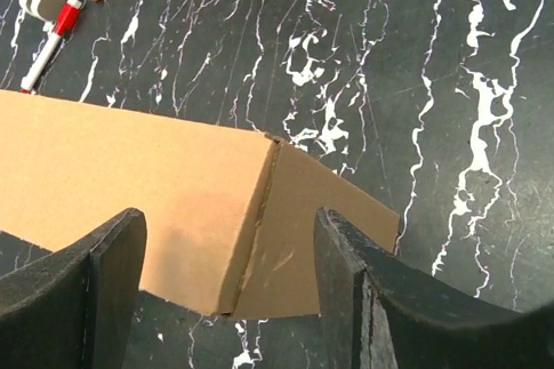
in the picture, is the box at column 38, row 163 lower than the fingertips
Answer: No.
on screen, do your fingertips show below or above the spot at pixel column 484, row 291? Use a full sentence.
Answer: In the photo, the fingertips are above the spot at pixel column 484, row 291.
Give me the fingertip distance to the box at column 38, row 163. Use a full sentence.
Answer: The box lies roughly 4.2 inches from the fingertips.
